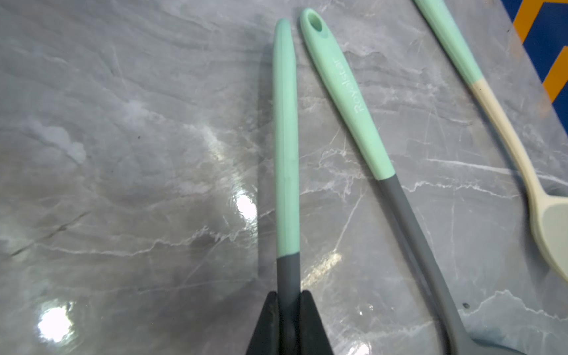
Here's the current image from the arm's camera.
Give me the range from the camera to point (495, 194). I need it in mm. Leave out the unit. 178
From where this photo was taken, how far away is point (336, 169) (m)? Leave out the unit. 0.138
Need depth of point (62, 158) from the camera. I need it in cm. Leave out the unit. 9.9
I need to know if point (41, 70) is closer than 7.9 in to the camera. Yes.
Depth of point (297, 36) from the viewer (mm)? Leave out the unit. 144
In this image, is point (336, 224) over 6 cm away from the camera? Yes.
